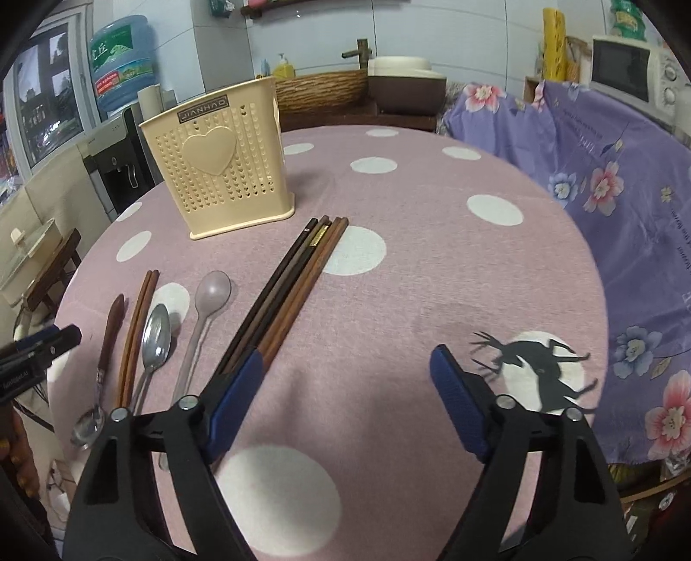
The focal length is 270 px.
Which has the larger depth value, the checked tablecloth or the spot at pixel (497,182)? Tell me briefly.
No checked tablecloth in view, so I can't say.

At which pixel can you see the cream perforated utensil holder, and how far away, in cm?
(225,166), 22.7 centimeters

